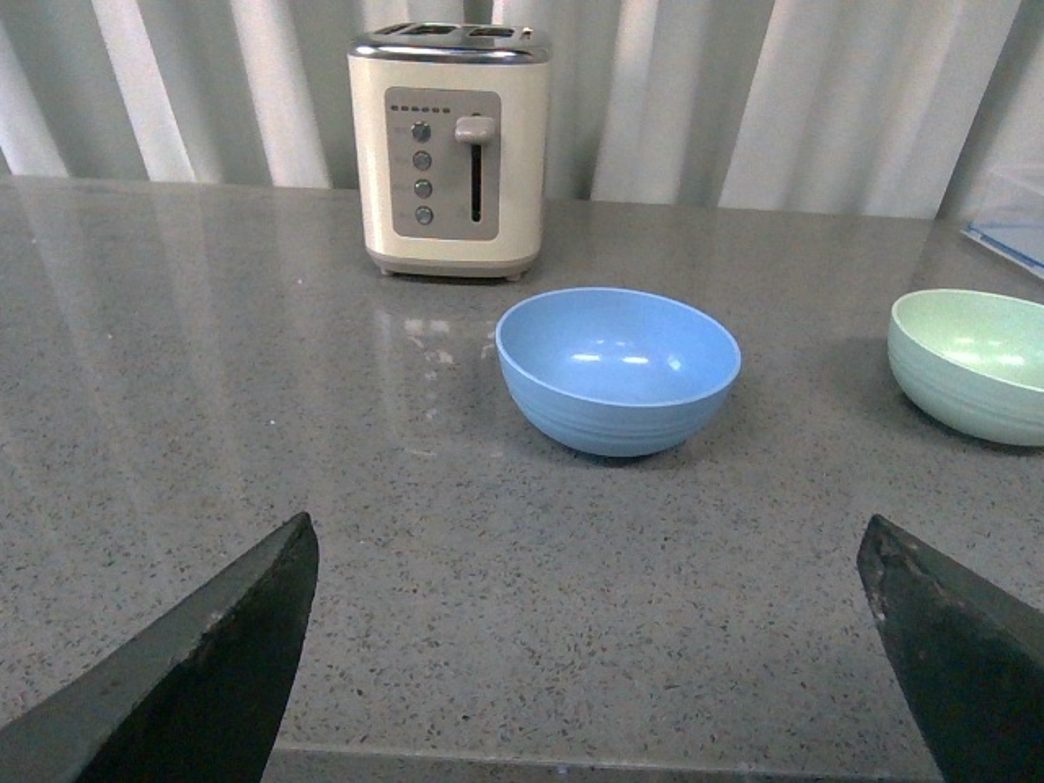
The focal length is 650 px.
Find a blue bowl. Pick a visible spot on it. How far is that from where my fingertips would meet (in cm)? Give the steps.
Where the fingertips would meet: pixel (578, 538), depth ≈ 10.2 cm
Blue bowl: pixel (617, 369), depth ≈ 42.6 cm
Forward = object depth - fingertip depth = 42.6 - 10.2 = 32.4 cm
Right of the fingertips ≈ 5.4 cm
Down from the fingertips ≈ -4.2 cm
Distance = sqrt(forward^2 + right^2 + down^2) = sqrt(32.4^2 + 5.4^2 + (-4.2)^2) = 33.1 cm
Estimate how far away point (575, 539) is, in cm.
30.8
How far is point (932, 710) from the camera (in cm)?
8.5
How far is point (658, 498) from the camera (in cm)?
33.5
